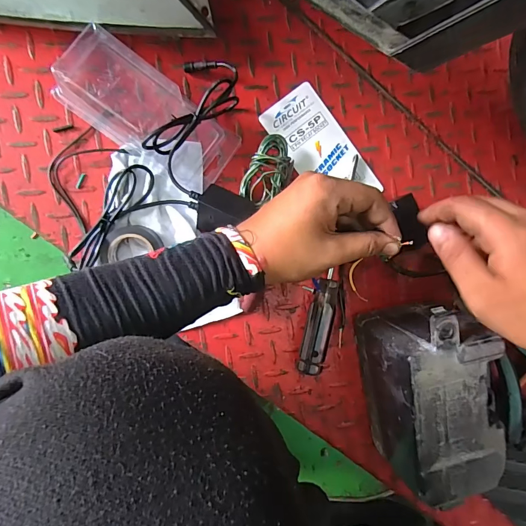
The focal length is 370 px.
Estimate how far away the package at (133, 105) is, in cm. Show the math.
Endpoints: (63, 52), (222, 171)
Real size: about 19.1 cm
Size in pixels = sqrt((222 - 63)^2 + (171 - 52)^2) = 199 px
Distance from the camera = focal length * real size / size in pixels = 370 * 19.1 / 199 = 35.5 cm
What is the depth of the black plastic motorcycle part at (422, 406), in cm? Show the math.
Endpoints: (432, 306), (432, 506)
Real size: about 20.2 cm
Size in pixels = 506 - 306 = 200 px
Distance from the camera = focal length * real size / size in pixels = 370 * 20.2 / 200 = 37.4 cm
